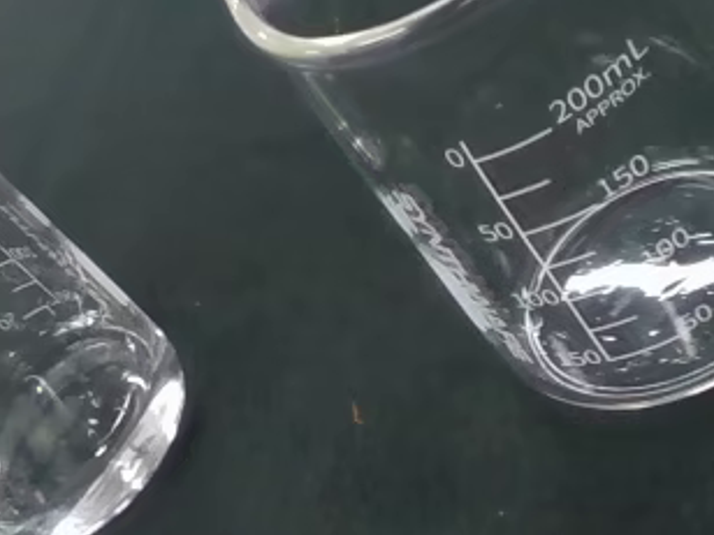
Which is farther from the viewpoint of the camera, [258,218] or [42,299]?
[258,218]

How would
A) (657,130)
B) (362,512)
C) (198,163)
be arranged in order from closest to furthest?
(657,130) < (362,512) < (198,163)

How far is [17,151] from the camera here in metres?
0.447

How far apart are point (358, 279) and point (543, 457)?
7.6 cm

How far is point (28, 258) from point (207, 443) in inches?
2.28

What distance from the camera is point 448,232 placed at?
238 mm

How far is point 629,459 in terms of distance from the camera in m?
0.256

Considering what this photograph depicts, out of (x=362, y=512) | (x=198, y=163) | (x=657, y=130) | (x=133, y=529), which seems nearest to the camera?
(x=657, y=130)

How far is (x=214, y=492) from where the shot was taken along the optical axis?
0.302 m

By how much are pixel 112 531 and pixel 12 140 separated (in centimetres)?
18.5

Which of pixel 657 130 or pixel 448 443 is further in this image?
pixel 448 443

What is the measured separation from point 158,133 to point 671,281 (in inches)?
7.95

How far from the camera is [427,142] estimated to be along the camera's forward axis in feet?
0.723

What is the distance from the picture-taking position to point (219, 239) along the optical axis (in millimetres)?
361

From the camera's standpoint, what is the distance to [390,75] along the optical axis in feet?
0.687

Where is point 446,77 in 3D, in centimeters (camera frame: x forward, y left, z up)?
(21.0, -1.3, 2.8)

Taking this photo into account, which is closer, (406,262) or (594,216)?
(594,216)

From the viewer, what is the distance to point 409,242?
32.3 centimetres

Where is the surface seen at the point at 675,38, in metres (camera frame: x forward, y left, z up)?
(0.222, -0.048, 0.034)

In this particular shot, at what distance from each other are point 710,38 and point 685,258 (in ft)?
0.123

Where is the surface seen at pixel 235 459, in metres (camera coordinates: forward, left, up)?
(0.305, 0.026, -0.042)

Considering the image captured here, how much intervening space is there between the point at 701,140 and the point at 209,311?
0.477ft

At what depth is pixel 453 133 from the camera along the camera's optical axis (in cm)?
21.8
